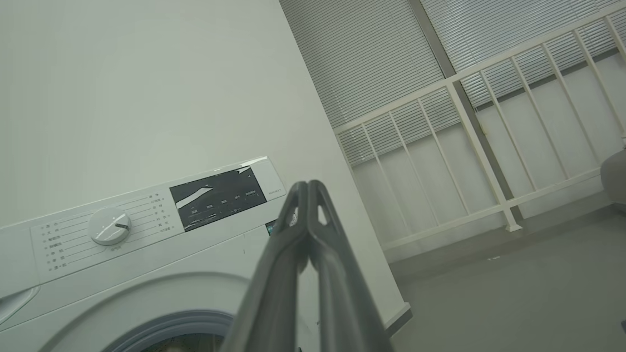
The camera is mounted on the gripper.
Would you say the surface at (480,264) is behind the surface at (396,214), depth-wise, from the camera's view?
Nope
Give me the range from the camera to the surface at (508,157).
Approximately 5.9 feet.
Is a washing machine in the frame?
Yep
